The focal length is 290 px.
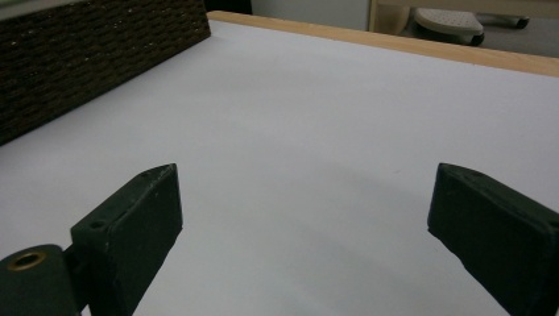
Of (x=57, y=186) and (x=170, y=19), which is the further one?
(x=170, y=19)

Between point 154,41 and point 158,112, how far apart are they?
15.6cm

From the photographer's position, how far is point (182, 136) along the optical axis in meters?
0.327

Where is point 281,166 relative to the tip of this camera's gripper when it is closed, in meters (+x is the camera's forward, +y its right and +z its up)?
(0.161, -0.006, -0.002)

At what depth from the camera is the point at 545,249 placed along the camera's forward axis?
0.061 m

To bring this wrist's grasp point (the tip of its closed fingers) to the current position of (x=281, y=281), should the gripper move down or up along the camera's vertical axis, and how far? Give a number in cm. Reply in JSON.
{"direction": "down", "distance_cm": 7.8}

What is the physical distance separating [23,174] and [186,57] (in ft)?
0.926

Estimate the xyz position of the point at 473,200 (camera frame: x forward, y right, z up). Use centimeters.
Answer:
(7.9, 5.4, -1.2)

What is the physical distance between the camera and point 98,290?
63mm

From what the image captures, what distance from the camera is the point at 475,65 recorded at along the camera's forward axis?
1.170 feet

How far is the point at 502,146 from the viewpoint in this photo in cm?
25.6

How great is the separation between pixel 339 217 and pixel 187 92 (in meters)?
0.278

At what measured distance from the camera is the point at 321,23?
1.561 meters

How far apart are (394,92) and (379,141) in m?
0.089

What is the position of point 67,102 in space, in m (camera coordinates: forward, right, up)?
(0.386, -0.287, 0.076)

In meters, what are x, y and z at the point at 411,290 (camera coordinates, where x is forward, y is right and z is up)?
(0.181, 0.084, -0.084)

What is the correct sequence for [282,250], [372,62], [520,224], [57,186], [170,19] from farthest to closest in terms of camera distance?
[170,19], [372,62], [57,186], [282,250], [520,224]

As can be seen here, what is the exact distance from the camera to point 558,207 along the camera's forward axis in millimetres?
209

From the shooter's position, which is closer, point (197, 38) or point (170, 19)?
point (170, 19)

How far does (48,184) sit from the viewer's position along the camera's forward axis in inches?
11.62

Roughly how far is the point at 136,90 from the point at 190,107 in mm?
114

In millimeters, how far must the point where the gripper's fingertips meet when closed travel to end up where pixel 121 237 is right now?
66

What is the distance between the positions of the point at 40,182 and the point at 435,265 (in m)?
0.376

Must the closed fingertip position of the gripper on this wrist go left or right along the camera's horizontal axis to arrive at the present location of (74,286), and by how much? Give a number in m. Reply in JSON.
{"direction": "left", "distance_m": 0.051}

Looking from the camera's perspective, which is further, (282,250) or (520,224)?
(282,250)

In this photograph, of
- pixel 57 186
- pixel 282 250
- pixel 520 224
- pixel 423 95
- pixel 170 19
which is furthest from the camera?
pixel 170 19

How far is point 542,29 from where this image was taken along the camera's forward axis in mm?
1619
